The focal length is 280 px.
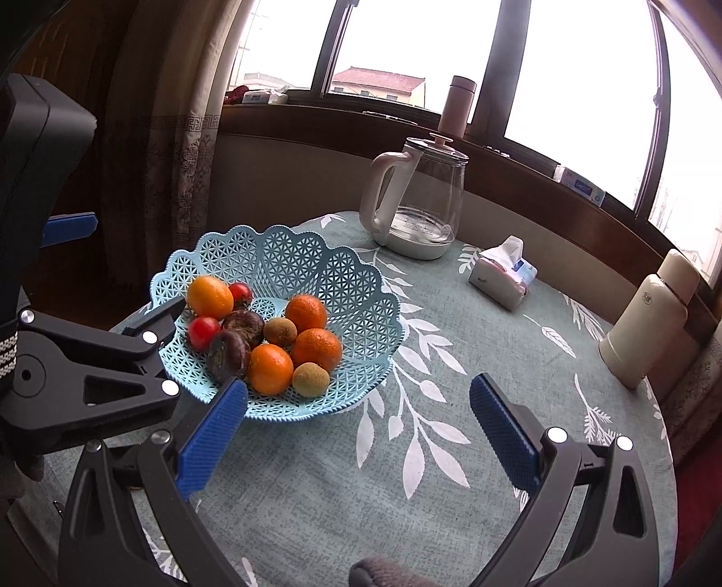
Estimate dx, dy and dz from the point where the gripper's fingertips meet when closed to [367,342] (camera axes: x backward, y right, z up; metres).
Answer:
(-0.118, 0.007, -0.003)

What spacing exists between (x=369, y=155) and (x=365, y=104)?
0.735 ft

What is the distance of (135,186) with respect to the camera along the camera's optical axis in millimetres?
861

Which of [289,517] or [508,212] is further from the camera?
[508,212]

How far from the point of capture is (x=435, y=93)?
627mm

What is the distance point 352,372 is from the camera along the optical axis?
0.725 feet

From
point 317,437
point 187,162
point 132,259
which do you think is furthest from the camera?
point 132,259

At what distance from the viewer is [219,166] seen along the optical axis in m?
0.84

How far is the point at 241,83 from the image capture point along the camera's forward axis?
79.6cm

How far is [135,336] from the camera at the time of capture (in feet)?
0.31

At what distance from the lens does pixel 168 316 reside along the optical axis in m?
0.12

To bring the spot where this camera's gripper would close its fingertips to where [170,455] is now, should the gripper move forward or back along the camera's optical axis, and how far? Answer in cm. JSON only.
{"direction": "back", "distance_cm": 7.2}

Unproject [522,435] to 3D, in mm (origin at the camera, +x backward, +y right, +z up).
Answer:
(-70, 53, -44)

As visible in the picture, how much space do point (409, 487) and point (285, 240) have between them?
0.27 metres

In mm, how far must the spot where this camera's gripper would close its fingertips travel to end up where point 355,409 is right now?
98

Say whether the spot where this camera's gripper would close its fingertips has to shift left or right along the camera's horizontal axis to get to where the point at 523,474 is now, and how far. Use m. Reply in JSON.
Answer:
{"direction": "right", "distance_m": 0.051}

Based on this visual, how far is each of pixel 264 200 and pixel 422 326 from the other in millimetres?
724

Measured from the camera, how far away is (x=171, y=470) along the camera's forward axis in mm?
53

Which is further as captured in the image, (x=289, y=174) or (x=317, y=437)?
(x=289, y=174)

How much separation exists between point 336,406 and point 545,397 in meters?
0.26

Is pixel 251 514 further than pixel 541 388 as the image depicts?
No

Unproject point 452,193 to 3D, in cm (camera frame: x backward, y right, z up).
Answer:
(-41.3, 15.3, 17.1)

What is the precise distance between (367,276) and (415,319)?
0.08m

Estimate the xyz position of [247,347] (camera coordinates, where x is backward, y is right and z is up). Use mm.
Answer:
(-186, -80, -35)

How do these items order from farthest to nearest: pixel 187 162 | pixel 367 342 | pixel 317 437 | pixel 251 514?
pixel 187 162, pixel 367 342, pixel 317 437, pixel 251 514

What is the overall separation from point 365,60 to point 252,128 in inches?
16.81

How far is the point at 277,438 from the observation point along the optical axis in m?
0.17
